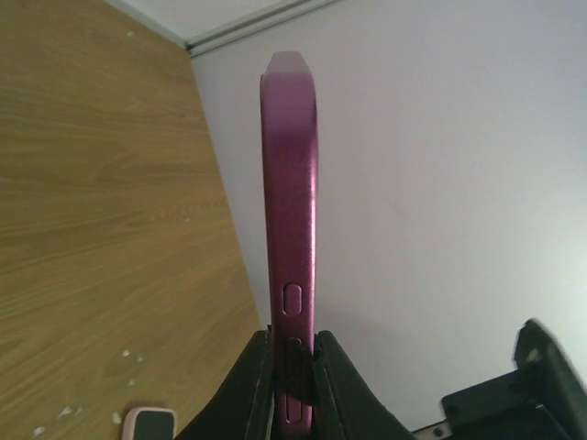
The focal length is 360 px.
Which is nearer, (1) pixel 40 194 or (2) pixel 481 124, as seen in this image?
(1) pixel 40 194

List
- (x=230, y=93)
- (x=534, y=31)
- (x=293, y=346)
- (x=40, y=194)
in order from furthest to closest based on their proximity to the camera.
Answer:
1. (x=230, y=93)
2. (x=534, y=31)
3. (x=40, y=194)
4. (x=293, y=346)

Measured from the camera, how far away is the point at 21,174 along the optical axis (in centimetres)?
31.3

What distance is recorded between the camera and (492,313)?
2.205 ft

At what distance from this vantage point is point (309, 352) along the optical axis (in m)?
0.075

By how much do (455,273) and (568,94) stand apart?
1.159ft

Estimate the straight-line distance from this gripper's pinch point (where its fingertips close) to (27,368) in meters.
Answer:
0.294

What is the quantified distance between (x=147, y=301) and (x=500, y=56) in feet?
2.206

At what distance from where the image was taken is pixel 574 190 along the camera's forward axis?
60.8 cm

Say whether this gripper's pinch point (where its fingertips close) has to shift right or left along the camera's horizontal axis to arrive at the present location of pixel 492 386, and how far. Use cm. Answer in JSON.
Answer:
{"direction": "right", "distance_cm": 12.3}

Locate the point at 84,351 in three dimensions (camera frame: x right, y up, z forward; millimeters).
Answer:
(-195, -120, 335)

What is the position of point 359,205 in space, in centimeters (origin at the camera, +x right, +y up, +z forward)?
(13.2, 3.5, 70.1)

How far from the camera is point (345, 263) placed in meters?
0.726

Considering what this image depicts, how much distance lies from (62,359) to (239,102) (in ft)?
1.831

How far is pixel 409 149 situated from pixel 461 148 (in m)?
0.090

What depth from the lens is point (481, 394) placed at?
21.9cm

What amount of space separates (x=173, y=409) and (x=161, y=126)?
0.392 m

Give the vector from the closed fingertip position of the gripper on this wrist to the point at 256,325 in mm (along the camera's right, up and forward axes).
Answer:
(-71, -166, 609)

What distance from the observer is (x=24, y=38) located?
13.61 inches

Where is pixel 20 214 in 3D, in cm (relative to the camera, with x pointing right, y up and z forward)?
(-23.2, 0.8, 30.5)

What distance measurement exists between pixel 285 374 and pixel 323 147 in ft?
2.138

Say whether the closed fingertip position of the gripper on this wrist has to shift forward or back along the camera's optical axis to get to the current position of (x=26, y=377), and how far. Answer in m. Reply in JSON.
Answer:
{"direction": "forward", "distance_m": 0.186}

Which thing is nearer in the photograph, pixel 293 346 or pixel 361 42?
pixel 293 346

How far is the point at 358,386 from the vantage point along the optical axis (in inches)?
2.50

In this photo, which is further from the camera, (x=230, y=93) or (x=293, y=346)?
(x=230, y=93)

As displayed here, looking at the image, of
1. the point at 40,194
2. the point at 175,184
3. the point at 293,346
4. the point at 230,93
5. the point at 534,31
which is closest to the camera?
the point at 293,346

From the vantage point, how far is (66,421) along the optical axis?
0.997ft
